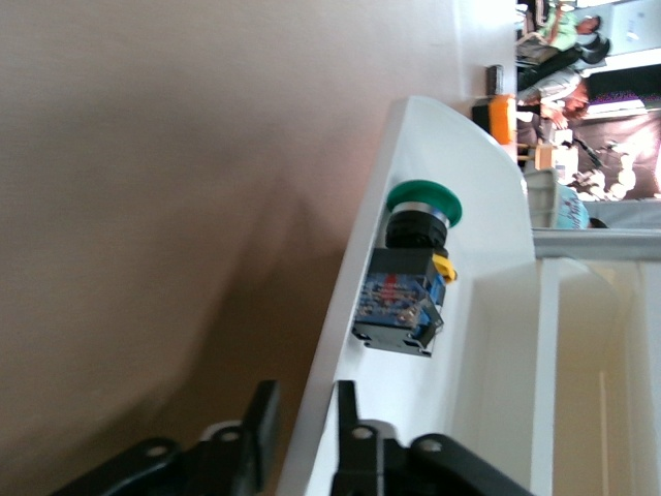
In this image, the depth of the spot at (241,300) is roughly 22.7cm.
In this image, the depth of the spot at (42,308) is roughly 14.0cm.
In this image, the depth of the button @ (408,265) is roughly 18.5cm.
In this image, the depth of the spot at (28,135) is roughly 13.5cm.
In this image, the depth of the spot at (7,137) is roughly 13.0cm.
In this image, the depth of the spot at (319,420) is roughly 14.5cm.
How much farther the spot at (91,24) is than the spot at (367,482) from the camera: 6.2cm.
Measured point to point, the button @ (408,265) and the spot at (319,420) are 7.9cm apart.
